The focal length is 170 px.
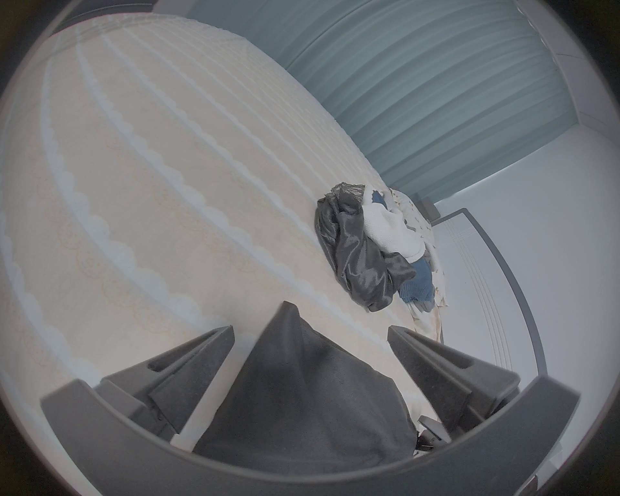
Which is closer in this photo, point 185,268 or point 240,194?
point 185,268

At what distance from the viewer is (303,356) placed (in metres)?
0.131

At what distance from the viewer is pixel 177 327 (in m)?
0.087

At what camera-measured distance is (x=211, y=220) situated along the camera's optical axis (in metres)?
0.135

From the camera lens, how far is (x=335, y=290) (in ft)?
0.725

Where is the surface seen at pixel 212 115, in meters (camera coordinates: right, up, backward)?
(-0.137, 0.188, -0.177)

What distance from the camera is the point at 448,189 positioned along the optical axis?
1.195 m

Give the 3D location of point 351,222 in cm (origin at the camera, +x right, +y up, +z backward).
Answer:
(6.0, 3.6, -23.4)

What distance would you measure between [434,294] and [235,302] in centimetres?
49.7

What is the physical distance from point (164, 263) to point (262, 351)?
0.324 feet

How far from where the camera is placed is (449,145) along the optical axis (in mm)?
954

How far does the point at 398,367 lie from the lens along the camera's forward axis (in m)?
0.267

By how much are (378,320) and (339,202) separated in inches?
8.47

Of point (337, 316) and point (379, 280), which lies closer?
point (337, 316)

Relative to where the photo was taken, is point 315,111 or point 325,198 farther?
point 315,111

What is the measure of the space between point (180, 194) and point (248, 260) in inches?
3.38

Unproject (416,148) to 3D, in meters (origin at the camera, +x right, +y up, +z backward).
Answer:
(0.860, 0.802, -1.086)

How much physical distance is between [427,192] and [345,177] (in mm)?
1339

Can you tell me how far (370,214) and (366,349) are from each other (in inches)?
8.38

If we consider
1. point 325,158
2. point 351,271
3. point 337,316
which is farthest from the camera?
point 325,158

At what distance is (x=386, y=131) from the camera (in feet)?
3.538

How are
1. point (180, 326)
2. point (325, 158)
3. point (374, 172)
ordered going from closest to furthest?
point (180, 326) < point (325, 158) < point (374, 172)

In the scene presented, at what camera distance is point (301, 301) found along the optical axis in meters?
0.172
